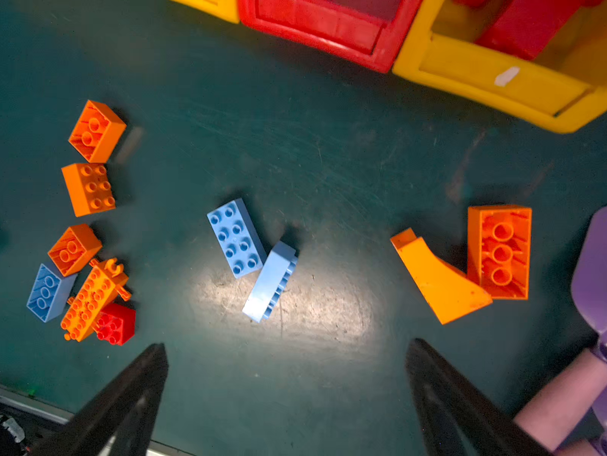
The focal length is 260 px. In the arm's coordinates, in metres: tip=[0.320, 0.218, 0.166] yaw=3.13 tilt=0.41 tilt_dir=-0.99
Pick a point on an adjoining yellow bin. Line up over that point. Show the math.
Adjoining yellow bin: at (557, 91)
Going straight down, the gripper lands at: (312, 247)
Offset right in the picture ≈ 0.150 m
Offset up in the picture ≈ 0.109 m
Picture right, in the arm's axes = (cos(yaw), sin(yaw)) = (cos(3.13), sin(3.13)) = (-1.000, 0.012)
Picture up, in the arm's axes = (-sin(yaw), cos(yaw)) = (-0.012, -1.000)
Move = offset right × picture right + offset up × picture up = 0.150 × (-1.000, 0.012) + 0.109 × (-0.012, -1.000) = (-0.151, -0.107) m
Goal = tip + move = (0.320, 0.218) + (-0.151, -0.107) = (0.169, 0.111) m
Distance to move = √((-0.151)² + (-0.107)²) = 0.185 m
Lined up before the move (within 0.02 m)? 0.185 ≥ 0.02, so no
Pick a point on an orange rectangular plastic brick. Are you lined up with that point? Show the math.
Orange rectangular plastic brick: at (499, 225)
Going straight down, the gripper lands at: (312, 247)
Offset right in the picture ≈ 0.141 m
Offset up in the picture ≈ 0.028 m
Picture right, in the arm's axes = (cos(yaw), sin(yaw)) = (cos(3.13), sin(3.13)) = (-1.000, 0.012)
Picture up, in the arm's axes = (-sin(yaw), cos(yaw)) = (-0.012, -1.000)
Move = offset right × picture right + offset up × picture up = 0.141 × (-1.000, 0.012) + 0.028 × (-0.012, -1.000) = (-0.141, -0.026) m
Goal = tip + move = (0.320, 0.218) + (-0.141, -0.026) = (0.179, 0.192) m
Distance to move = √((-0.141)² + (-0.026)²) = 0.143 m
Lined up (within 0.02 m)? 0.143 ≥ 0.02, so no
